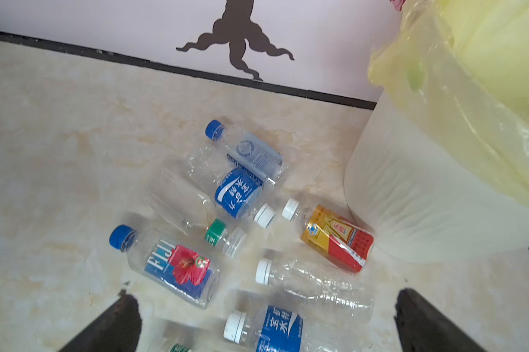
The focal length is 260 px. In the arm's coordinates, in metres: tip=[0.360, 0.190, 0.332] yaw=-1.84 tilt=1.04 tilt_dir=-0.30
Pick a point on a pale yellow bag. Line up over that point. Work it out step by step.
Pale yellow bag: at (514, 53)
Going straight down, the gripper lands at: (256, 327)
Offset right in the image: about 0.330 m
Offset up in the image: about 0.277 m
Image right, in the arm's axes = (cos(yaw), sin(yaw)) = (cos(-1.84), sin(-1.84)) = (-0.266, -0.964)
Image up, in the arm's axes = (-sin(yaw), cos(yaw)) = (0.964, -0.266)
Move = offset right * image right + offset up * image up = 0.330 * (-0.266, -0.964) + 0.277 * (0.964, -0.266) = (0.179, -0.392) m
New position = tip + move = (0.360, 0.190) + (0.179, -0.392) = (0.539, -0.202) m
Length of the move = sqrt(0.179^2 + (-0.392)^2) = 0.431 m
Lined up before moving (within 0.02 m)? 0.431 >= 0.02, so no
